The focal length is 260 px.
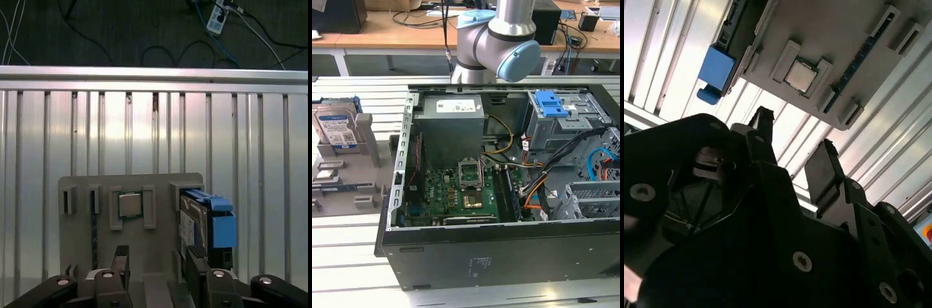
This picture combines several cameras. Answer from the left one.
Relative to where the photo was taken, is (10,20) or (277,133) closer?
(277,133)

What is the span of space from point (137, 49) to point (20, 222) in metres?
1.088

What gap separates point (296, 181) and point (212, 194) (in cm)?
13.3

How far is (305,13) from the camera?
1.342m

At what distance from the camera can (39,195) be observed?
1.179ft

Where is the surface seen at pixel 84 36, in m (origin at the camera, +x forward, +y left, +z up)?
(1.230, 0.337, 0.572)

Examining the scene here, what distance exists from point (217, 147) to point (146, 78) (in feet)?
0.490

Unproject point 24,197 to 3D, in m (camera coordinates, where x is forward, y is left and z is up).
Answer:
(0.358, 0.188, -0.063)

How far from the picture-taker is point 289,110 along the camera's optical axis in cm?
39.9

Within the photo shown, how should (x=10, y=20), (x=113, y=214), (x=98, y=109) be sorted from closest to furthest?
(x=113, y=214) → (x=98, y=109) → (x=10, y=20)

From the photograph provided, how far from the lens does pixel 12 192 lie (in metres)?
0.356

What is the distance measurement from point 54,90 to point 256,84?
12.15 inches

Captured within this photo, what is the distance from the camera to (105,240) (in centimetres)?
35.6

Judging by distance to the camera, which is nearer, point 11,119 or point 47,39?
point 11,119

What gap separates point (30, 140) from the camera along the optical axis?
14.31 inches

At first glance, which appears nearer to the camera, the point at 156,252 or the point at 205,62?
the point at 156,252

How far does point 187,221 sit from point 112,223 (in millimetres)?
113

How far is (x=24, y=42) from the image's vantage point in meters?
1.208

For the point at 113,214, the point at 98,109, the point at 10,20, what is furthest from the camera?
the point at 10,20

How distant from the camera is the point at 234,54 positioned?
129.2 centimetres

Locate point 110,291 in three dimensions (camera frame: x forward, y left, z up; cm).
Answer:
(10.2, 1.8, -5.7)

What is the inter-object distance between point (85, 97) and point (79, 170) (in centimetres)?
10.7

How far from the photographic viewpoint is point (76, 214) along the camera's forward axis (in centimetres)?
35.5
